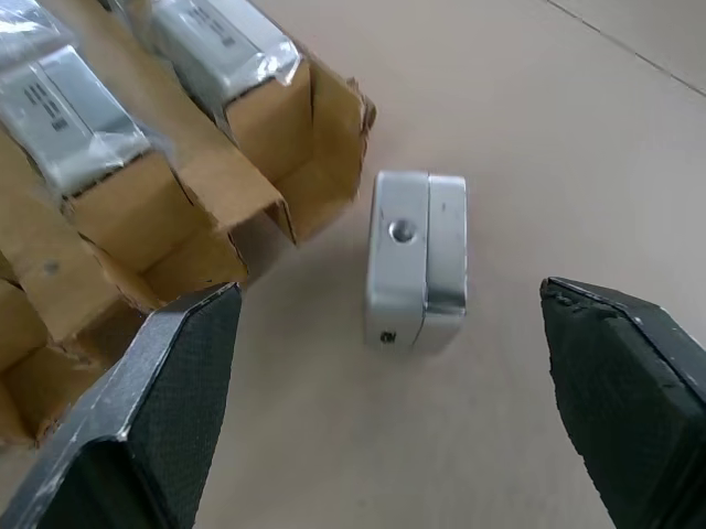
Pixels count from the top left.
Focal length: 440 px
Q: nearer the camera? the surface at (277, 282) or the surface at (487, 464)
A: surface at (487, 464)
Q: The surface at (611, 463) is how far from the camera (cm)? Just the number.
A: 7.1
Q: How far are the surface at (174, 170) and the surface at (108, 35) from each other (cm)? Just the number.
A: 6.5
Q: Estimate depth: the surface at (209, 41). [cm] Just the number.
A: 12.6
